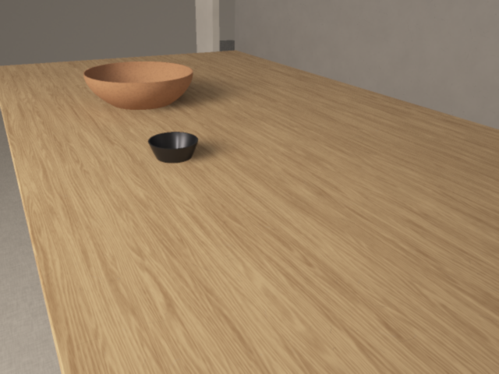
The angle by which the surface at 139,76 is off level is 55 degrees.
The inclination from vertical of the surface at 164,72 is 26 degrees.
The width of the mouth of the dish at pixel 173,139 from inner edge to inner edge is 78 millimeters.
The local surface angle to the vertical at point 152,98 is 37 degrees.
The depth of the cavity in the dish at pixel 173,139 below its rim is 27 millimeters.
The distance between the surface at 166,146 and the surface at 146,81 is 434 millimeters.
